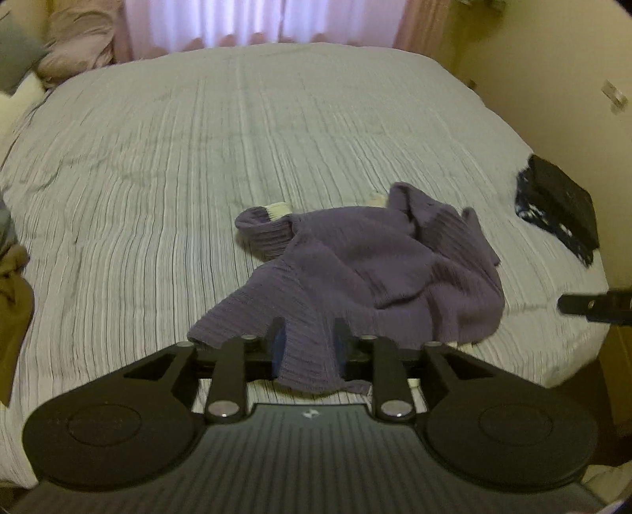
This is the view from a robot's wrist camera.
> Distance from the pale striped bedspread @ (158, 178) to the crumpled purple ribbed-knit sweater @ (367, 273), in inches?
18.3 in
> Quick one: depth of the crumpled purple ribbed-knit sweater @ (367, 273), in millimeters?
444 mm
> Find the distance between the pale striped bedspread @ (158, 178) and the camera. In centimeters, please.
55.1 cm
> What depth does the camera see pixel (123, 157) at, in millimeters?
581 mm
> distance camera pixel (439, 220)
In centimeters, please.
46.7 cm
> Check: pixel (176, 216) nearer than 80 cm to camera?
yes
